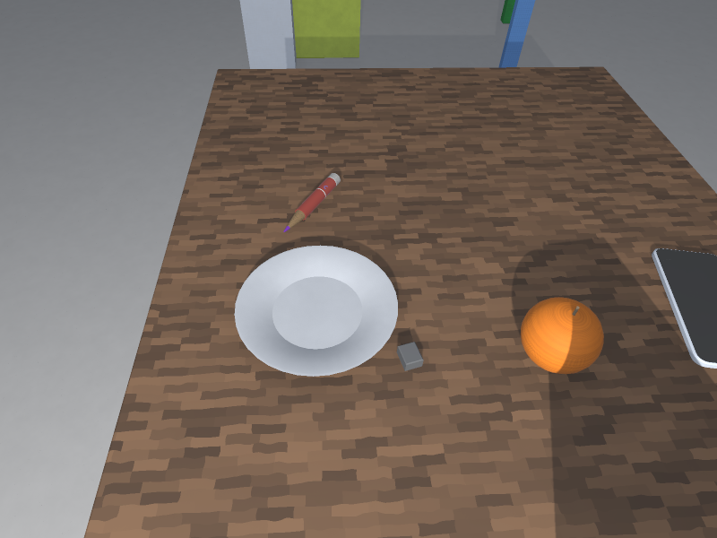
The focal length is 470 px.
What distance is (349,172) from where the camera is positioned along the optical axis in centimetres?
65.2

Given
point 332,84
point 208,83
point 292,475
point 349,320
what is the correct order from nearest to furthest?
point 292,475, point 349,320, point 332,84, point 208,83

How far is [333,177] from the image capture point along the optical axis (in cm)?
61.9

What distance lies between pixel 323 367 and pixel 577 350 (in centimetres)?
22.5

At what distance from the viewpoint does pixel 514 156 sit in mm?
688

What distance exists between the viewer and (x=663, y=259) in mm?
544

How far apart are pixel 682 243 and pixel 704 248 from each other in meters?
0.024

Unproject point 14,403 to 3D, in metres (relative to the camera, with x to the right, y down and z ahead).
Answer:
(-0.981, 0.385, 1.339)

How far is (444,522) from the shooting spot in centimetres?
36.2

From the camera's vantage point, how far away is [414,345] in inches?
17.78

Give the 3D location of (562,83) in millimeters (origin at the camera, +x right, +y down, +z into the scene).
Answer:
(366, -332, 840)

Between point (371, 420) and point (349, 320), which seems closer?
point (371, 420)

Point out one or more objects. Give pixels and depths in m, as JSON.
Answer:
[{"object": "plate", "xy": [316, 310], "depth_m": 0.488}, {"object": "marker", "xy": [314, 200], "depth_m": 0.588}, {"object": "block", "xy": [410, 356], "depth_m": 0.443}]

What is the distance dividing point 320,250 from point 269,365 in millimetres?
153

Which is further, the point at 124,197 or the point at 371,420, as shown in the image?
the point at 124,197

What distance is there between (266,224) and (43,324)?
4.364 ft

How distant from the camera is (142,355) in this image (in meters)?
0.452

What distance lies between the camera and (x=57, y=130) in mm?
2259
